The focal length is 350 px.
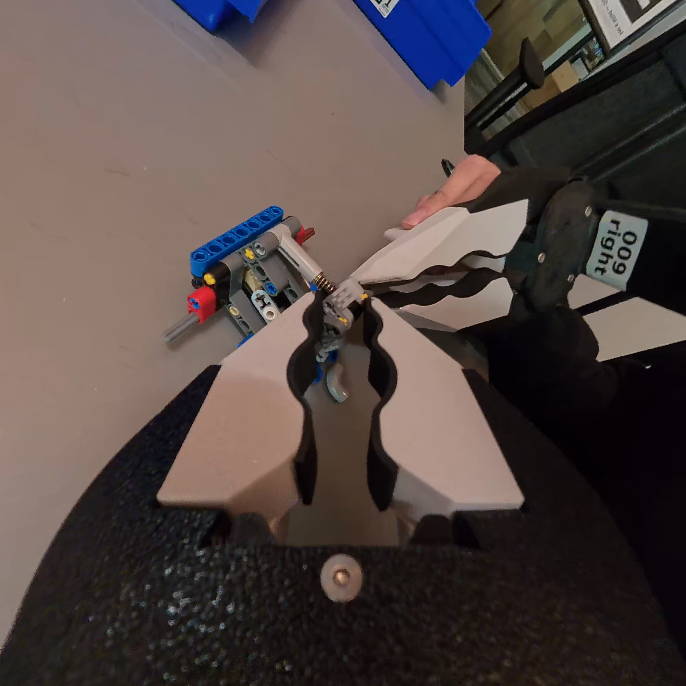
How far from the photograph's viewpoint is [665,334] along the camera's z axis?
77.00 inches

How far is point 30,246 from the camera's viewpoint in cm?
12.9

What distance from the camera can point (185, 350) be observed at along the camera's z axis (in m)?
0.15

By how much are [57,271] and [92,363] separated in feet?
0.12

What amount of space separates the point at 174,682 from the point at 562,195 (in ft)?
0.74

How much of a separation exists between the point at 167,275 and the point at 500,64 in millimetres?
5160

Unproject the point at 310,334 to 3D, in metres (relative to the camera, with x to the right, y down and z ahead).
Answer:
(-0.010, -0.003, 0.109)

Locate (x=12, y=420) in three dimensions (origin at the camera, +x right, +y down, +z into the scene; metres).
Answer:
(-0.105, 0.024, 0.112)

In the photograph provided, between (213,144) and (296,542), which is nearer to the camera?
(296,542)

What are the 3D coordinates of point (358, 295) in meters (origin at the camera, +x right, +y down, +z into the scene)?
(0.006, -0.020, 0.148)

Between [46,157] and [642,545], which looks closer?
[46,157]

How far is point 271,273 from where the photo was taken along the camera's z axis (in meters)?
0.15

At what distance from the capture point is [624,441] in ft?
0.92

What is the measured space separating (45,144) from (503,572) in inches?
8.13

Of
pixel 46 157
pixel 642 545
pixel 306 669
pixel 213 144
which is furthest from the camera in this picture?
pixel 642 545

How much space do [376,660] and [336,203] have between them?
25.1cm

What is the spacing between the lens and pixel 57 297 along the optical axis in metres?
0.13

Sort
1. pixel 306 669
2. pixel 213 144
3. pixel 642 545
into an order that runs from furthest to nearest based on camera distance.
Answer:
pixel 642 545
pixel 213 144
pixel 306 669

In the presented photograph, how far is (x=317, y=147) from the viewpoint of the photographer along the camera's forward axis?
25.9cm

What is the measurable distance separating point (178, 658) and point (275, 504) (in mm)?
28

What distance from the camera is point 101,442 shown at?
0.409 ft

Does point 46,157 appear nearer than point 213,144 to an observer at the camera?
Yes

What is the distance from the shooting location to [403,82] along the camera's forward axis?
40.9 cm
